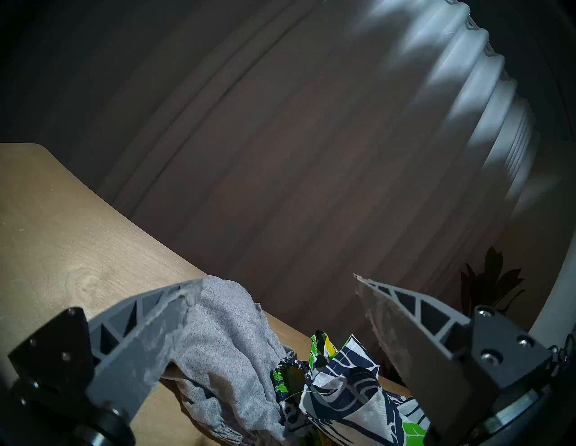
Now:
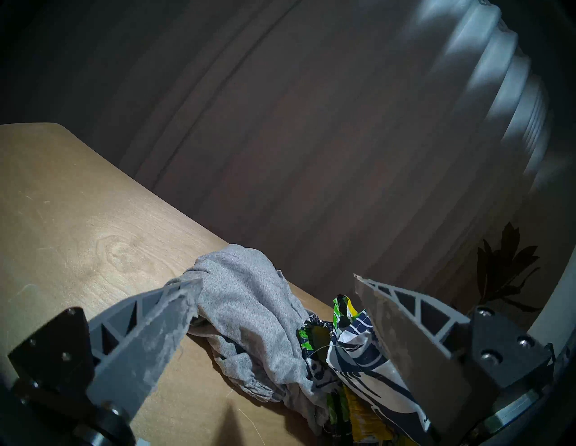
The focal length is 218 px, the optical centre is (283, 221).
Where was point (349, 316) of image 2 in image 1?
[326, 355]
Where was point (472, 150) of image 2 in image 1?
[453, 177]
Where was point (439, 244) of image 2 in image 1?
[422, 270]
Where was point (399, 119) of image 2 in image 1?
[381, 149]
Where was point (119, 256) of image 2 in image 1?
[89, 290]
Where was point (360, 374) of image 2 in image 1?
[332, 422]
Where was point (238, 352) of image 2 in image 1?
[207, 396]
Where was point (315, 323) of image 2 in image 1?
[290, 364]
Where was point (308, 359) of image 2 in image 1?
[282, 402]
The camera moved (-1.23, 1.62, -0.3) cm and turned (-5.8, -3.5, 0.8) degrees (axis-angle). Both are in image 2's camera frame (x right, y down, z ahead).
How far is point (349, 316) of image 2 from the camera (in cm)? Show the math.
Same point in image 1: (326, 355)
Lens distortion: too large to triangulate
Depth ≈ 25.7 cm
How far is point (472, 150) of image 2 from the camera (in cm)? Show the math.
Same point in image 1: (453, 177)
Lens distortion: too large to triangulate
Depth ≈ 101.5 cm
